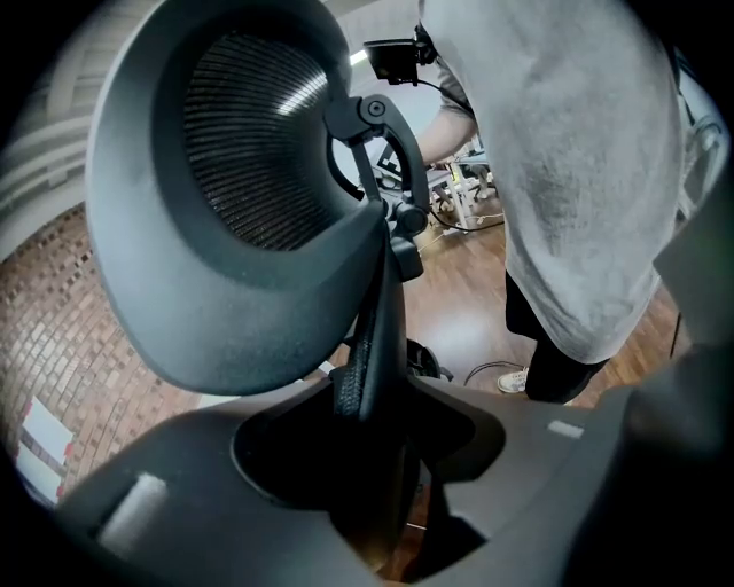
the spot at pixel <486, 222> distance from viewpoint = 5.5 feet
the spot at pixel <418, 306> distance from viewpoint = 4.6 feet
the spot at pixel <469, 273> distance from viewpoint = 4.4 feet
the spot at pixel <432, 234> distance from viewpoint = 7.0 feet
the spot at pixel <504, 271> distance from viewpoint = 3.8 feet
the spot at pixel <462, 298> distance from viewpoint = 4.0 feet
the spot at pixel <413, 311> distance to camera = 4.6 feet
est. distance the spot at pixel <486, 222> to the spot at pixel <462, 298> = 3.9 feet
